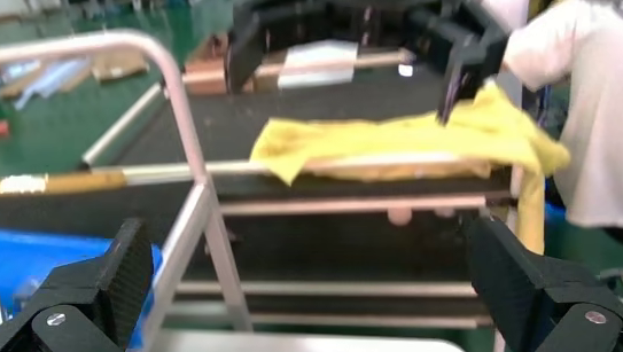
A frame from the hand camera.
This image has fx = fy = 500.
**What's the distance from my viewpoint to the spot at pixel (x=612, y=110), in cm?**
117.6 cm from the camera.

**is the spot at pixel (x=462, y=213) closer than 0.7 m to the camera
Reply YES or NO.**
NO.

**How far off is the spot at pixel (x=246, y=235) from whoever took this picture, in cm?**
Around 165.4 cm.

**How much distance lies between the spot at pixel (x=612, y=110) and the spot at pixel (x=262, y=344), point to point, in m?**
Around 0.949 m, point to point.

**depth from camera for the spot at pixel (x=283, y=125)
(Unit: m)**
I'd say 1.299 m.

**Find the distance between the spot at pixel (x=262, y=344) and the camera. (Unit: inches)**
Approximately 30.6 in.

